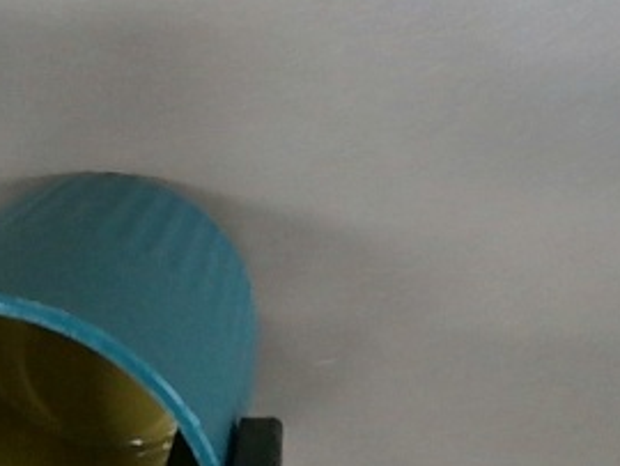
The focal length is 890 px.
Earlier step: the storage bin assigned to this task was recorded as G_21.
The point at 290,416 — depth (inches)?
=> 9.4 inches.
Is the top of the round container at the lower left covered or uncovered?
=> The top of the container is uncovered, leaving its interior visible.
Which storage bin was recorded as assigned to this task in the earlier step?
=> The storage bin recorded for this task was G_21.
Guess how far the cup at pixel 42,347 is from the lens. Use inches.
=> 8.5 inches.
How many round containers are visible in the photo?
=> Only one.
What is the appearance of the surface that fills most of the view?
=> The surface is plain and light grey, with soft shadows across it.
